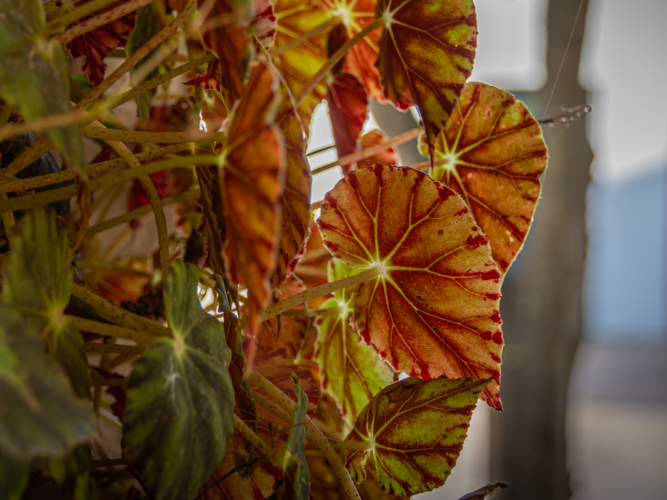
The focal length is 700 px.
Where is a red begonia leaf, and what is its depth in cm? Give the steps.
Pixel: (253, 189)
Opposite edges: (249, 329), (258, 63)
Apparent span = sqrt((258 - 249)^2 + (329 - 63)^2) = 266 px
Real span: about 8.8 cm
Depth = focal length * real span / apparent span = 700 * 8.8 / 266 = 23.2 cm
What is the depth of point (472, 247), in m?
0.330
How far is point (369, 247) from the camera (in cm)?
36.3
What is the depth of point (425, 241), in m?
0.347
